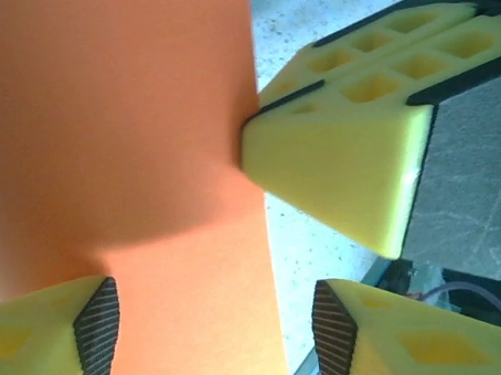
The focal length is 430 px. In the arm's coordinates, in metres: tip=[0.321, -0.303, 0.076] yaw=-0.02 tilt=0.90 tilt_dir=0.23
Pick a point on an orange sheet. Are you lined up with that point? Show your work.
Orange sheet: at (59, 18)
Going straight down, the gripper lands at: (165, 271)
Error right in the image ≈ -0.017 m
Error up in the image ≈ 0.059 m
Image right, in the arm's axes = (cos(yaw), sin(yaw)) = (cos(-0.02), sin(-0.02)) = (1.000, -0.020)
Image up, in the arm's axes = (-sin(yaw), cos(yaw)) = (0.020, 1.000)
Move = error right × image right + error up × image up = -0.017 × (1.000, -0.020) + 0.059 × (0.020, 1.000) = (-0.016, 0.059) m
Target = tip + move = (0.321, -0.303) + (-0.016, 0.059) = (0.305, -0.244) m
Distance to move = √((-0.016)² + 0.059²) = 0.061 m
Lined up (within 0.02 m)? 0.061 ≥ 0.02, so no
